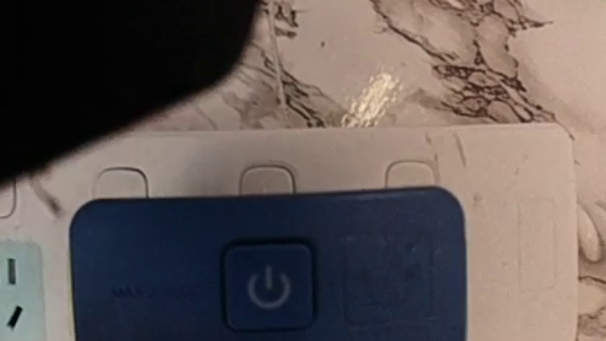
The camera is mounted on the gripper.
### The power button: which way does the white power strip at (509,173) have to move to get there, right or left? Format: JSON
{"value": "left"}

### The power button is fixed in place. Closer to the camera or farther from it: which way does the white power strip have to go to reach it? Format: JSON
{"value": "closer"}

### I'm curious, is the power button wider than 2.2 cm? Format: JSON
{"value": false}

